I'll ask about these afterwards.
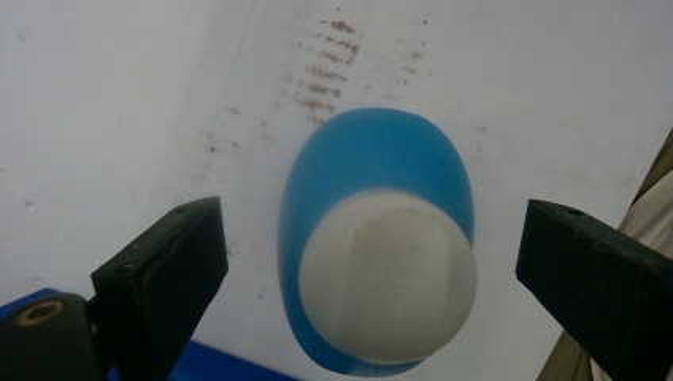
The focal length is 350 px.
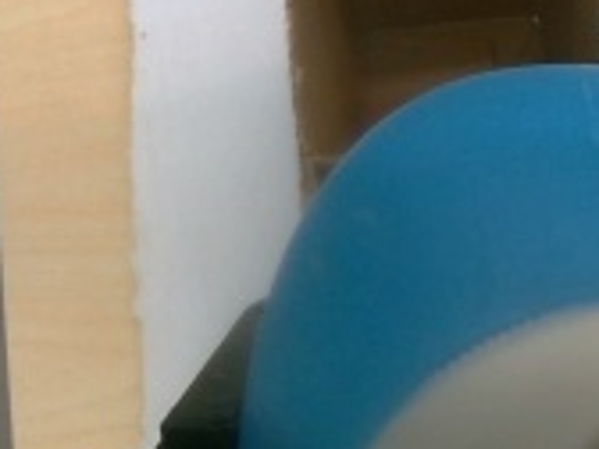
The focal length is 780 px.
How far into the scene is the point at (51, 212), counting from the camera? roughly 46.8cm
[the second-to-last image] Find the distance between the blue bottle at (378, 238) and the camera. roughly 5.3cm
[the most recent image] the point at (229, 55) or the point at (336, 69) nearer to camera the point at (336, 69)
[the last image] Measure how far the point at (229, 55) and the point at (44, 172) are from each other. roughly 12.6cm
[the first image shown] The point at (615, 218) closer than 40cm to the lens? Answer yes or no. yes
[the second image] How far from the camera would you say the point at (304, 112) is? roughly 25.3cm
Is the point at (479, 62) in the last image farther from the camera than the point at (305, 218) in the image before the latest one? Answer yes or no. yes
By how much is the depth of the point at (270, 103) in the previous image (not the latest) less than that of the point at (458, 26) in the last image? 15.7cm
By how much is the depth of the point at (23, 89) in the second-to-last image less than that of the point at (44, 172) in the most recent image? 22.4cm
